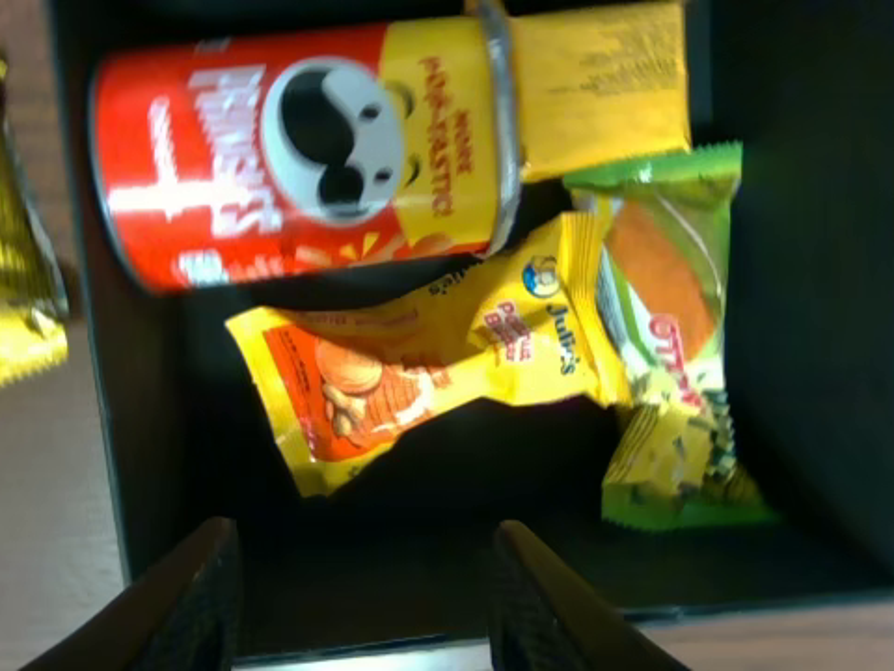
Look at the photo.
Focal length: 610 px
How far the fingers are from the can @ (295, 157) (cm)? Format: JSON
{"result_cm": 9.0}

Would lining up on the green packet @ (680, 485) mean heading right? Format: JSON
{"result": true}

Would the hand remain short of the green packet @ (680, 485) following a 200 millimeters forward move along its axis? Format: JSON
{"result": false}

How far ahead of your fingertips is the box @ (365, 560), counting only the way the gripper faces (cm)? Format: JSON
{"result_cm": 6.8}

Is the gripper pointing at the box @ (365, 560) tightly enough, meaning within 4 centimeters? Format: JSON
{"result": false}

